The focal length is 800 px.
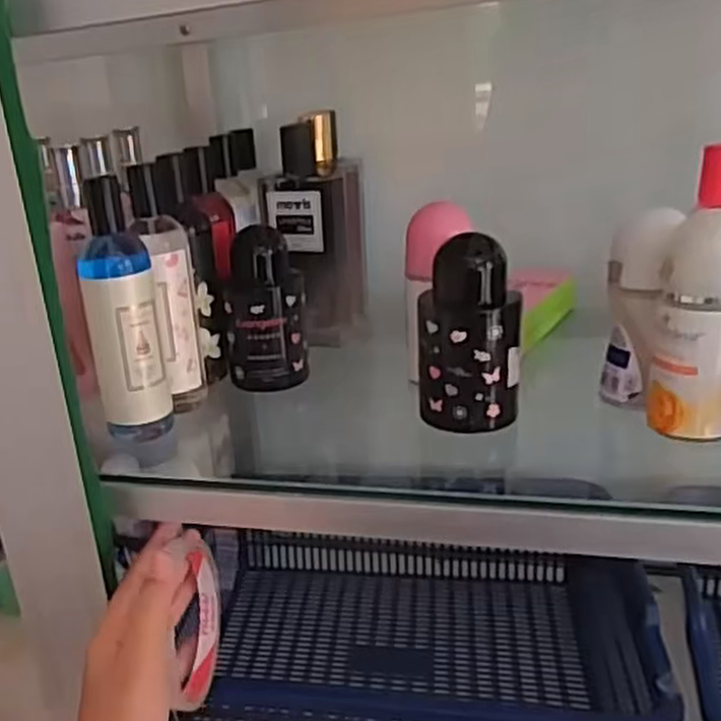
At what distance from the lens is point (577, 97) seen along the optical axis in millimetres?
620

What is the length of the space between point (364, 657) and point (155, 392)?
1.020 ft

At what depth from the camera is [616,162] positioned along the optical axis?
63.0 cm

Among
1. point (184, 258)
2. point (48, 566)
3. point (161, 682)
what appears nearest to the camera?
point (161, 682)

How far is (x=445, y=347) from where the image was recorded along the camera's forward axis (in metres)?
0.43

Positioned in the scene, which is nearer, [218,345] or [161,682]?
[161,682]

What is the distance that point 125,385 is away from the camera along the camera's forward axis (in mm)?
437

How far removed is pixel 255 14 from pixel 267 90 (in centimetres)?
5.5

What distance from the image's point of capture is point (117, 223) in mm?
419

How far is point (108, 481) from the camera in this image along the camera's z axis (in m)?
0.41

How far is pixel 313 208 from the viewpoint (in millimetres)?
546

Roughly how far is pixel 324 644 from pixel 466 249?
0.37m

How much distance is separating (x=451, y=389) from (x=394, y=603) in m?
0.32

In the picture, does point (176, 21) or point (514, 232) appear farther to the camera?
point (514, 232)

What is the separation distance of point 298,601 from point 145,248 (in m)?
0.39

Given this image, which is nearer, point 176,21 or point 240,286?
point 240,286

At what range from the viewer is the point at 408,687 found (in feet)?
1.98

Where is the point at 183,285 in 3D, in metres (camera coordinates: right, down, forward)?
(-0.106, -0.043, 0.461)

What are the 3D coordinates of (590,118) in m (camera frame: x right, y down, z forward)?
(0.158, -0.172, 0.624)

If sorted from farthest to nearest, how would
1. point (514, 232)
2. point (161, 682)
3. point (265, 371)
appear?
point (514, 232), point (265, 371), point (161, 682)

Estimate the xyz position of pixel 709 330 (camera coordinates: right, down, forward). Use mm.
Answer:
(159, -12, 412)

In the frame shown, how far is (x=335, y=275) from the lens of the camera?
56.7 centimetres

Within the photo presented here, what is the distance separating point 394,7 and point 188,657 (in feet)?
1.58
